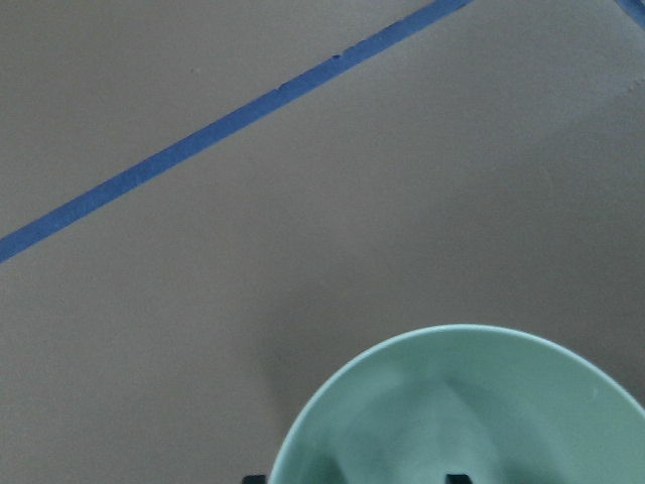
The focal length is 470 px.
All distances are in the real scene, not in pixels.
Tell me how far it is between point (437, 135) and point (445, 73). Answer: About 1.3 in.
Tell me how far it is between point (307, 270) and point (442, 293). Answer: About 2.2 in.
Tell me how far it is between point (176, 150) and point (573, 271). Answer: About 6.9 in.
Guess how far point (442, 293) is from the lens. Answer: Roughly 7.4 in from the viewpoint.
Point (437, 135) closer than 10 in to the lens? Answer: yes
farther from camera: point (445, 73) than point (443, 369)? Answer: yes
